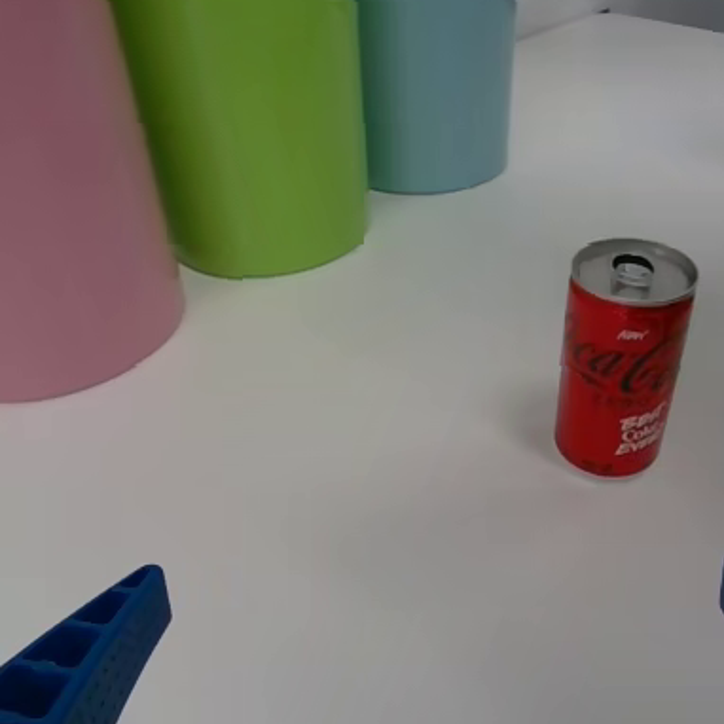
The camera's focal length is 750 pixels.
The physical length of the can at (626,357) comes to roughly 10.9 cm.
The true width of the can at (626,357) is 5.1 cm.
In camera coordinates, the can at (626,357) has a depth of 30.6 cm.
